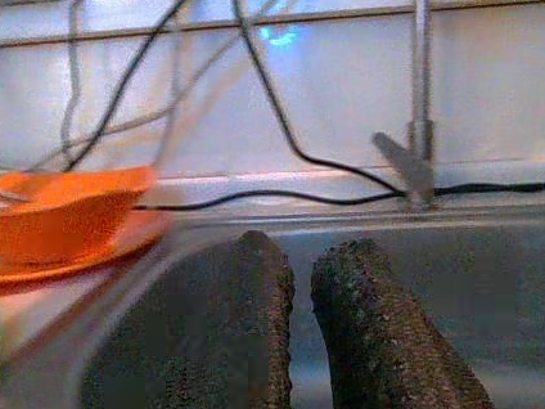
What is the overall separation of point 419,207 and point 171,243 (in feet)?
0.820

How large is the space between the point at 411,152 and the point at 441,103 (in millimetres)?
91

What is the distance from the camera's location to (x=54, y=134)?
1.954 ft

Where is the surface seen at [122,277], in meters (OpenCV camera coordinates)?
(-0.115, 0.055, 0.391)

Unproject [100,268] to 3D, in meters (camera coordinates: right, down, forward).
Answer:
(-0.138, 0.051, 0.410)

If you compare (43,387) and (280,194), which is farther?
(280,194)

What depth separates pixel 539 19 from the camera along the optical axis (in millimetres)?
529

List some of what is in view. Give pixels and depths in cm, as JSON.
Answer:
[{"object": "orange plate", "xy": [50, 257], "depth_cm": 40.1}]

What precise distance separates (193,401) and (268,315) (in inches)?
0.66

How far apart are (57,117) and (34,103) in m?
0.031

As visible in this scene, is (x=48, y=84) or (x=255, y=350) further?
(x=48, y=84)

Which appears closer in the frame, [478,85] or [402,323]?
[402,323]

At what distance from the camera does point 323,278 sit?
0.321 feet

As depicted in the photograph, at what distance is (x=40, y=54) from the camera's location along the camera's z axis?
22.80 inches

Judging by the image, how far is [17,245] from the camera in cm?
37.9

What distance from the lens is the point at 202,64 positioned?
55.9 centimetres

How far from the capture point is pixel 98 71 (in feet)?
1.882

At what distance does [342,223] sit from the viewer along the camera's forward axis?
509 mm
